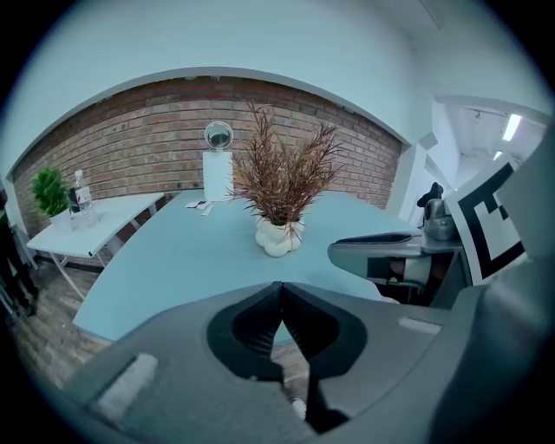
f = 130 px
Between the spot at pixel column 173, row 282 and the spot at pixel column 179, row 237, the greater distance from the camera belongs to the spot at pixel column 179, row 237.
Looking through the camera, the spot at pixel column 221, row 213 is about 44.0 cm away.
The distance from the camera to the spot at pixel column 368, row 261 comes out to 10.4 cm.
Of the spot at pixel column 187, row 200 and the spot at pixel column 169, row 196, nearest the camera position is the spot at pixel column 187, row 200.
The estimated depth of the spot at pixel column 297, row 140 from the camera is 77.0 cm.
The straight-line distance between the spot at pixel column 297, row 140 and the spot at pixel column 187, row 200 is 73.1 cm.
